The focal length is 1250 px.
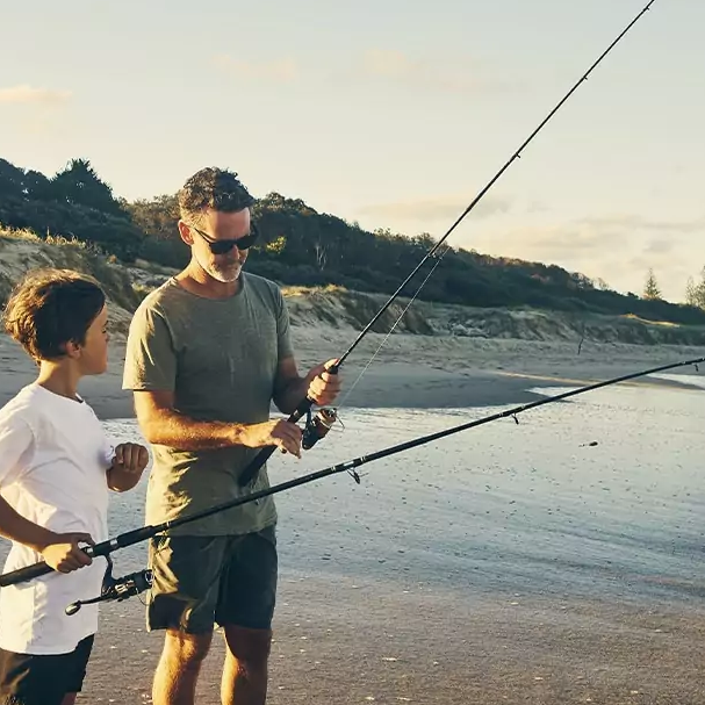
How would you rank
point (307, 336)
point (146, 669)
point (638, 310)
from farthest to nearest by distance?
point (638, 310), point (307, 336), point (146, 669)

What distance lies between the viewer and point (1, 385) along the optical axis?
44.7ft

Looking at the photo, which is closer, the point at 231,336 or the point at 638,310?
the point at 231,336

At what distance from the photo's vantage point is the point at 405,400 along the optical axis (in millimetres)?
16429

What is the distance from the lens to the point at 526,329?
128ft

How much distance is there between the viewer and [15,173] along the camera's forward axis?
159ft

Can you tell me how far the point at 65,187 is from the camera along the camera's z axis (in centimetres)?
4718

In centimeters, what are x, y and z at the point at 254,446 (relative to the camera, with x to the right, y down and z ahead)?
(-25, 24, 313)

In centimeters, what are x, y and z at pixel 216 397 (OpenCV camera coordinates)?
(-36, 12, 334)

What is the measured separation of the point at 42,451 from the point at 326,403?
96cm

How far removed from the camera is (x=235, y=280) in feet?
11.1

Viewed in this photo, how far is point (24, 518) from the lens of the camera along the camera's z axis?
263cm

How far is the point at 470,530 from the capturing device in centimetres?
750

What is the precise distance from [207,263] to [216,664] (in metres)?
1.89

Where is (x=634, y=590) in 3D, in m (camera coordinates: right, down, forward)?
(1.36, 1.16, 6.15)

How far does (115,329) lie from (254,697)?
57.1 ft

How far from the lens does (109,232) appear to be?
3465 cm

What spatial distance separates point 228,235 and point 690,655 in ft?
9.11

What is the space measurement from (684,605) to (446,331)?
29522 mm

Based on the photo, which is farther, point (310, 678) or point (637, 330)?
point (637, 330)

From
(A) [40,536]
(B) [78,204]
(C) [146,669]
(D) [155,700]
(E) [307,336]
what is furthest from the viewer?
(B) [78,204]

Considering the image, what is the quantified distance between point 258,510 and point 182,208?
84cm

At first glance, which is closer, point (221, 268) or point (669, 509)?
point (221, 268)
